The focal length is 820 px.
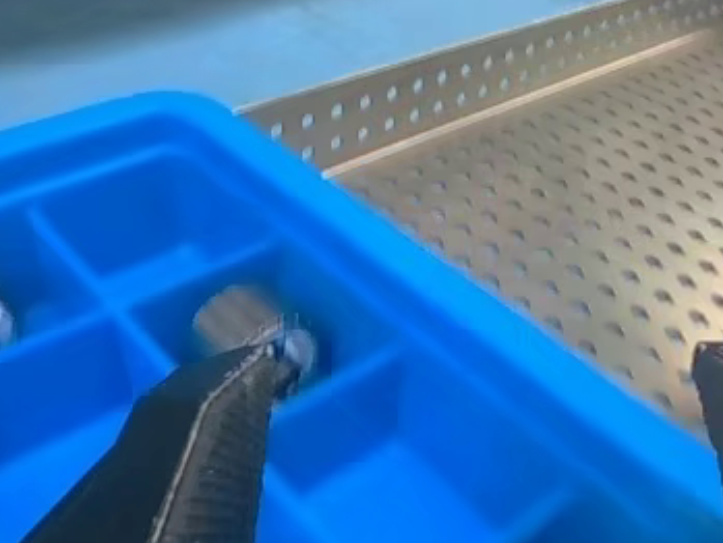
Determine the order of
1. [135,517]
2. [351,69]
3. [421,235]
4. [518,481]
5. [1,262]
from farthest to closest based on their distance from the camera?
[351,69]
[421,235]
[1,262]
[518,481]
[135,517]

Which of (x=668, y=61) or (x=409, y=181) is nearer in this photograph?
(x=409, y=181)

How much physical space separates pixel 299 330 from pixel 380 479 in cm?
4.7

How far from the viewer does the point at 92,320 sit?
21.7 centimetres

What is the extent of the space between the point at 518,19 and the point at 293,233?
1.064 feet

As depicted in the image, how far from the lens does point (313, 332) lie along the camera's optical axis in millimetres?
235

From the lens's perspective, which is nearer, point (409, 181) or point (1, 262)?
point (1, 262)

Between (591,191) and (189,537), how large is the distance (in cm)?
31.3

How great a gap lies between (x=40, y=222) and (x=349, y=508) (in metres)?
0.126

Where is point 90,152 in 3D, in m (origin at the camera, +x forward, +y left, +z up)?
(0.258, 0.084, 0.037)

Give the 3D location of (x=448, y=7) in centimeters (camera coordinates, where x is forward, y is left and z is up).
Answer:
(51.4, -5.5, 16.6)

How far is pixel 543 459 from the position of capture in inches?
7.09

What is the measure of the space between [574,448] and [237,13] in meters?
0.383

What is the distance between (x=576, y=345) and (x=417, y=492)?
3.75 inches

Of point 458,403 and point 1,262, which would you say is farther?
point 1,262

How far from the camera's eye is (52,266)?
24.6 cm

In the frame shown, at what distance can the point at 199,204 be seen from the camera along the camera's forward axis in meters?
0.272

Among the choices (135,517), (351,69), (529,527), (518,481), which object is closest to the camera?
(135,517)

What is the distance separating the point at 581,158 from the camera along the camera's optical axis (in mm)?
379

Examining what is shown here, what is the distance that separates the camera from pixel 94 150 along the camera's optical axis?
0.258m

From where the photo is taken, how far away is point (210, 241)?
0.893 feet

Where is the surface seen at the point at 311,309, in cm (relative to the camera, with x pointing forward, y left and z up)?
(23.7, 1.4, -1.1)

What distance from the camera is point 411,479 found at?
0.703 feet
